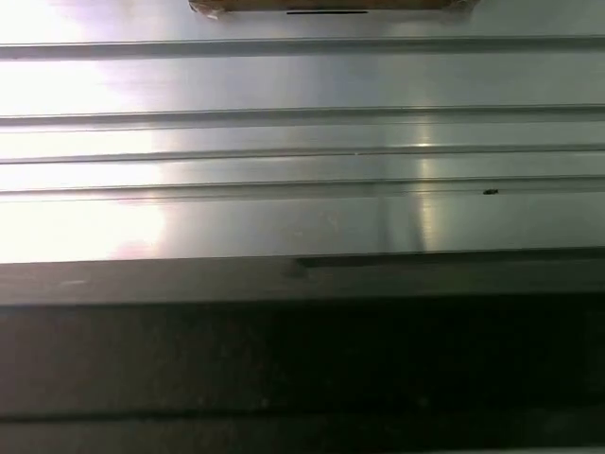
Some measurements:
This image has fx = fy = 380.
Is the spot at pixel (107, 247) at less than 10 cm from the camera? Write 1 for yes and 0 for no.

0

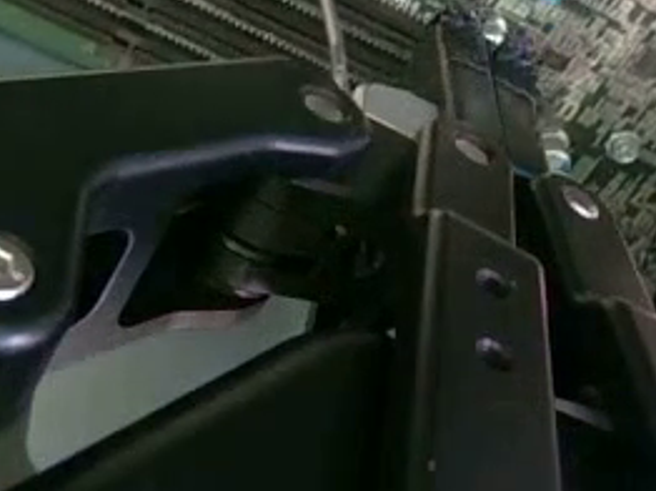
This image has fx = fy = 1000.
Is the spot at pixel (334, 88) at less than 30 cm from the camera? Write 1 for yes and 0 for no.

1

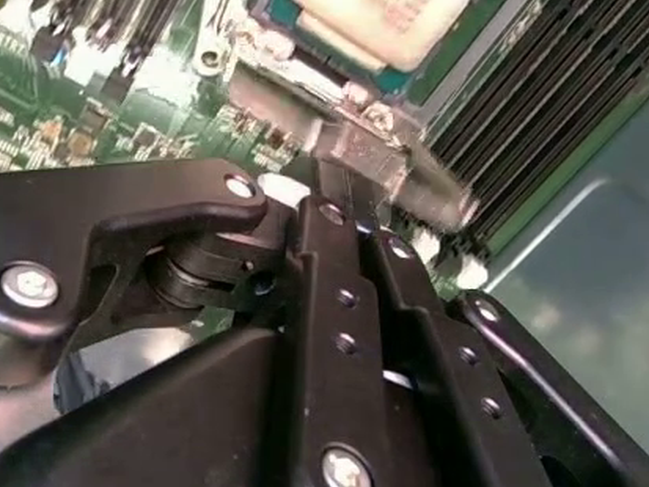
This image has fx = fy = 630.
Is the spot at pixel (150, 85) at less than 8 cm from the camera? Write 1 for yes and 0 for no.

0

